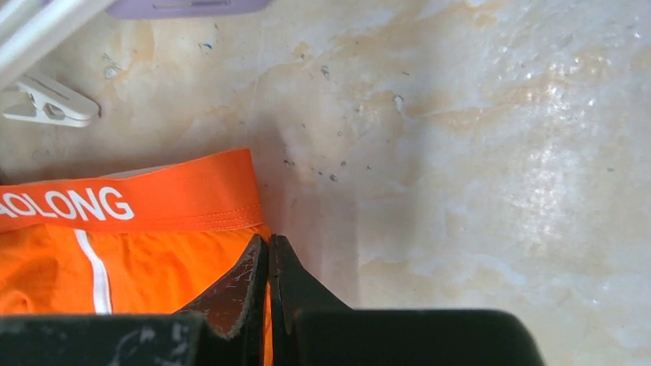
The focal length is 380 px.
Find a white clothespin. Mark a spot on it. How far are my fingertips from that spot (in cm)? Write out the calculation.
Where the fingertips would meet: pixel (271, 241), depth: about 14.9 cm
White clothespin: pixel (61, 106), depth: about 19.5 cm
Ahead = object depth - fingertip depth = 19.5 - 14.9 = 4.6 cm
Right of the fingertips: about -10.9 cm
Down from the fingertips: about -6.3 cm
Straight-line distance = sqrt(ahead^2 + right^2 + down^2) = sqrt(4.6^2 + (-10.9)^2 + (-6.3)^2) = 13.4 cm
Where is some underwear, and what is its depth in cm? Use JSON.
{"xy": [100, 245], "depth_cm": 21.0}
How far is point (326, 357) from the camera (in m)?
0.032
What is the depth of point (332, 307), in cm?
7.9
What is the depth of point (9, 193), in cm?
20.4
